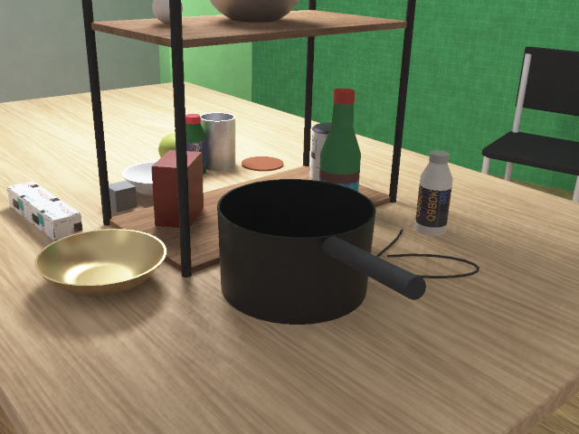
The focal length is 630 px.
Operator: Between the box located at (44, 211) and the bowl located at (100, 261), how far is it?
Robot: 15.5cm
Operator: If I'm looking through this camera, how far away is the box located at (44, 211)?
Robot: 96.1cm
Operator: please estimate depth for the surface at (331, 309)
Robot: 75.8cm
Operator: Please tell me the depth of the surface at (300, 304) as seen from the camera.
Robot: 74.2cm
